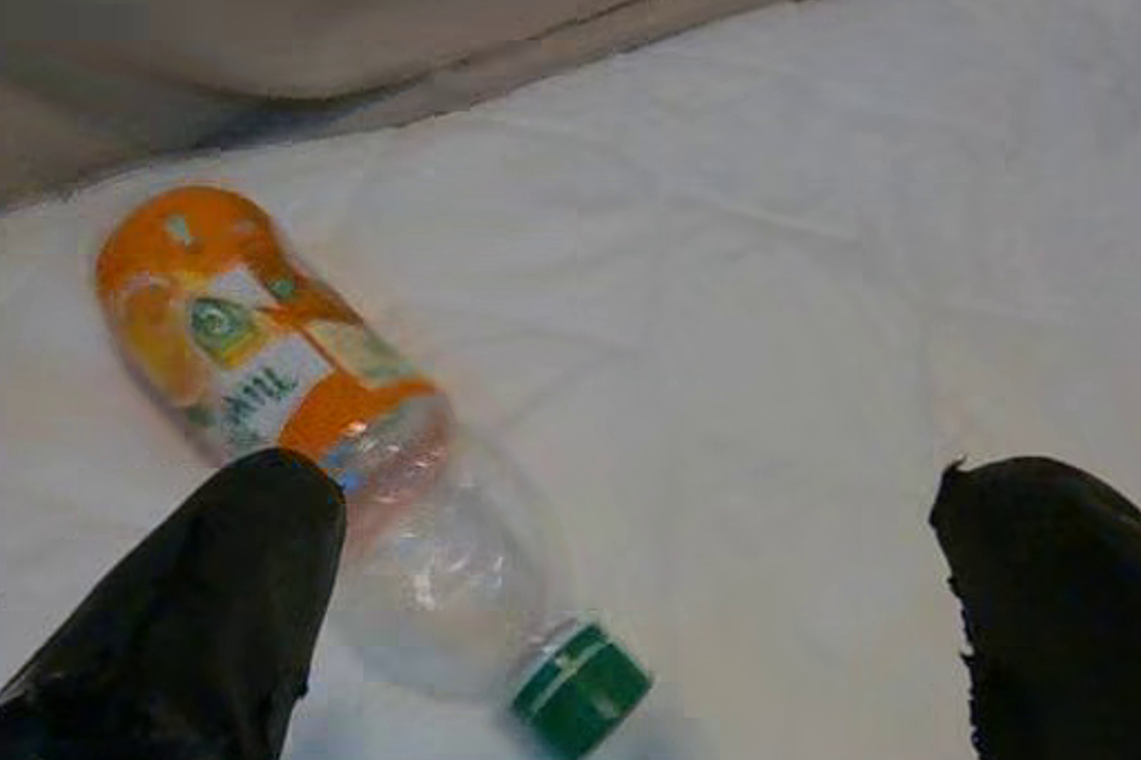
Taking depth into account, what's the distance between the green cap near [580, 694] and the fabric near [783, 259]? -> 0.214 metres
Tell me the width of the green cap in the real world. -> 0.030 metres
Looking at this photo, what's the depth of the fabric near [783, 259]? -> 0.371 metres
